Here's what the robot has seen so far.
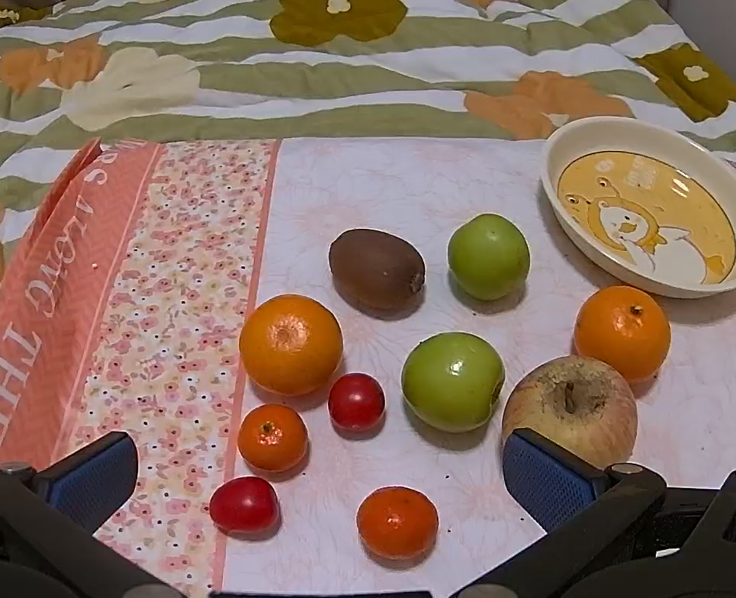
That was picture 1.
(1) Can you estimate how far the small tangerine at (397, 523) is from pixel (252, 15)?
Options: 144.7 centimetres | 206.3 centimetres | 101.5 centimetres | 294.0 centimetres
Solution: 101.5 centimetres
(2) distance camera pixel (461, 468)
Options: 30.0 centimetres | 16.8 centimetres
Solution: 30.0 centimetres
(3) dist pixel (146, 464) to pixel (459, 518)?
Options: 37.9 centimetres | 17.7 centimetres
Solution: 17.7 centimetres
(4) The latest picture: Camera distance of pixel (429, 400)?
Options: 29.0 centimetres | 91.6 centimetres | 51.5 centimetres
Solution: 29.0 centimetres
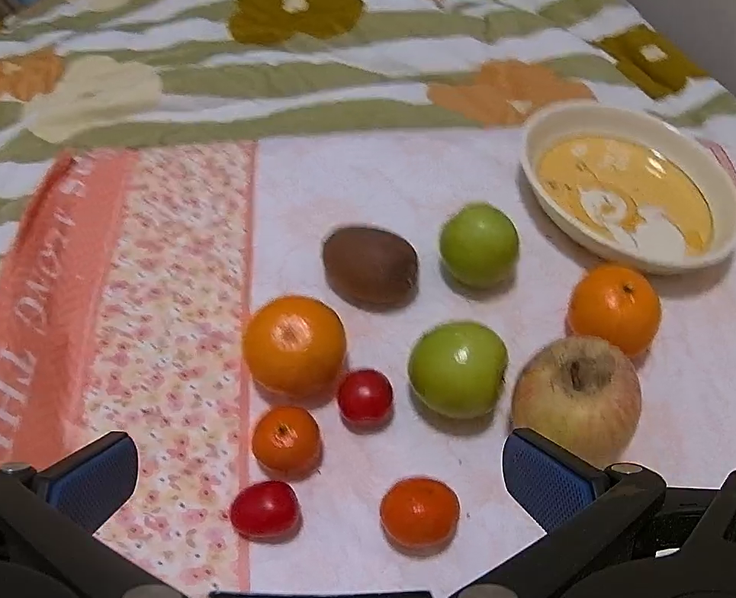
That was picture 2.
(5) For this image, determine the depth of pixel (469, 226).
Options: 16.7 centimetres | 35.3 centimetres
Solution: 35.3 centimetres
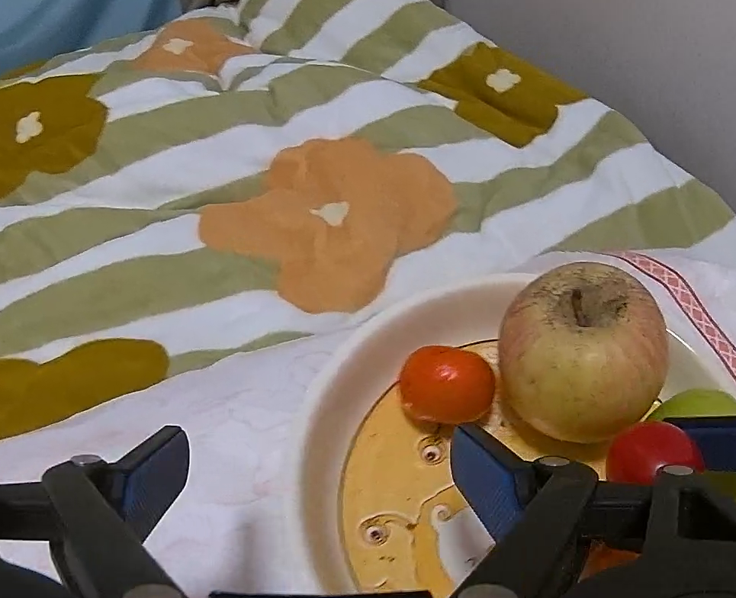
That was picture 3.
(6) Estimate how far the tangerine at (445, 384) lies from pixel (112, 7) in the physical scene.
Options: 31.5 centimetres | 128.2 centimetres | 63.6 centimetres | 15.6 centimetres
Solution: 128.2 centimetres
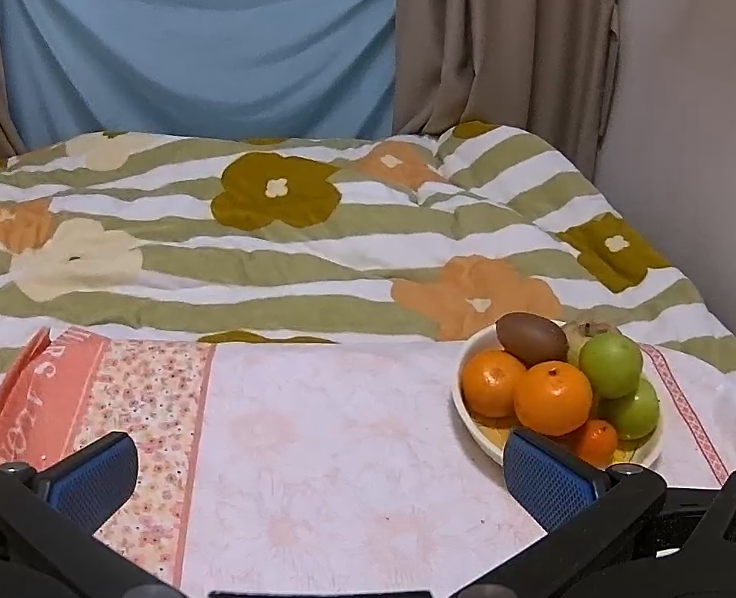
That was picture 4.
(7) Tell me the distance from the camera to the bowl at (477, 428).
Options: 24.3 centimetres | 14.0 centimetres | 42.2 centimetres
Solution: 42.2 centimetres
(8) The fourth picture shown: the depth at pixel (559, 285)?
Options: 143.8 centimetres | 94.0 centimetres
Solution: 94.0 centimetres
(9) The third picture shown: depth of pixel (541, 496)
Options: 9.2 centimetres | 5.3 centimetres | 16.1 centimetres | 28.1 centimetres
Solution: 9.2 centimetres
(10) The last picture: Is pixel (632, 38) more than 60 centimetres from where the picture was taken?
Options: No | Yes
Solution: Yes
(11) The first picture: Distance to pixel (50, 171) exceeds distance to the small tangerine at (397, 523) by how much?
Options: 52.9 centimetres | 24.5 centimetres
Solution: 52.9 centimetres
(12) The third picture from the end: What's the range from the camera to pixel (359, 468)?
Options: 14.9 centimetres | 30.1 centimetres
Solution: 30.1 centimetres
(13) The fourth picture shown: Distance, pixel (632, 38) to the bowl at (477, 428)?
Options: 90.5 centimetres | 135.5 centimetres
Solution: 135.5 centimetres
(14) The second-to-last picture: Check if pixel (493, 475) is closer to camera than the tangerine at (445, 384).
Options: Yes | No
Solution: Yes
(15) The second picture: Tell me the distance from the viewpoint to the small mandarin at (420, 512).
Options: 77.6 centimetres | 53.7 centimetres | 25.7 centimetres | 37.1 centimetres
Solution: 25.7 centimetres
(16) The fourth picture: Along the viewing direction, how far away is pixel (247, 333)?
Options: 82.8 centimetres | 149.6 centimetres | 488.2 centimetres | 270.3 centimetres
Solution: 82.8 centimetres
